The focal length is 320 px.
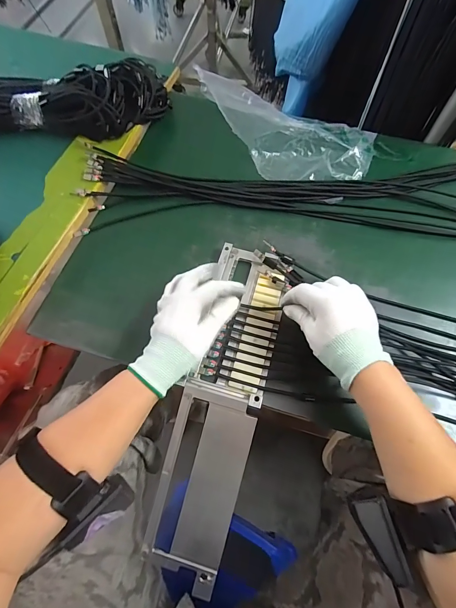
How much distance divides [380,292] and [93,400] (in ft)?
1.224

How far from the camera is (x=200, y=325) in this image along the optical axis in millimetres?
351

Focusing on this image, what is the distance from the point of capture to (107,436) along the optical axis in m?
0.306

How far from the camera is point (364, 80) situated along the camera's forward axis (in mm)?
712

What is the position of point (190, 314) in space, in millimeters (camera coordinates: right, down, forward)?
(-41, 12, 350)

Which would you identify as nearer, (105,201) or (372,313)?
(372,313)

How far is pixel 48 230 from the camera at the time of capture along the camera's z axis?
450 mm

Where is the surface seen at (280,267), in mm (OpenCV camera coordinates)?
(71, -50, 436)

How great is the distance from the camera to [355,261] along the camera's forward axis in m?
0.453

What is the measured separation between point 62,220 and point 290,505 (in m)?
0.950

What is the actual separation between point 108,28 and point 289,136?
0.982 meters

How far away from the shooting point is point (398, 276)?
444 millimetres

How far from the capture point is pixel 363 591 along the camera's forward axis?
1.015 feet

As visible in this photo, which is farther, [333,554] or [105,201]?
[105,201]

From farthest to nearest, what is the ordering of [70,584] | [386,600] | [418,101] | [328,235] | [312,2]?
[312,2], [418,101], [328,235], [70,584], [386,600]

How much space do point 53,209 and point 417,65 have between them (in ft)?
2.005

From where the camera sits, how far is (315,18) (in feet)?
2.130

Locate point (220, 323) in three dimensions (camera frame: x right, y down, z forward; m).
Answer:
(-0.008, 0.021, 0.359)

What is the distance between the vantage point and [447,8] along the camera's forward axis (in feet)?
1.470

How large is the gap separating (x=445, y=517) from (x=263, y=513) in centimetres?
83.7

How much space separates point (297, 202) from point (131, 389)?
36.3 centimetres

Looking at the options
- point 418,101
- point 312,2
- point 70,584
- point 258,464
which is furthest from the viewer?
point 258,464

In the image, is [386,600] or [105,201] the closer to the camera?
[386,600]
